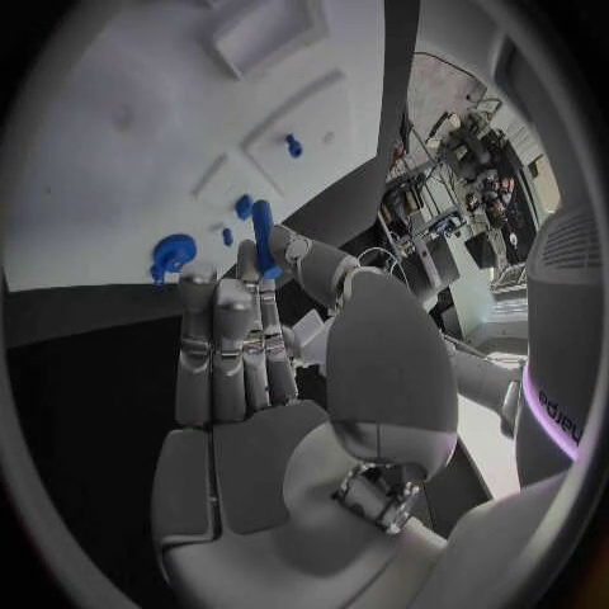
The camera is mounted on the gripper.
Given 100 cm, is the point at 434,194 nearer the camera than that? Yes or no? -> no
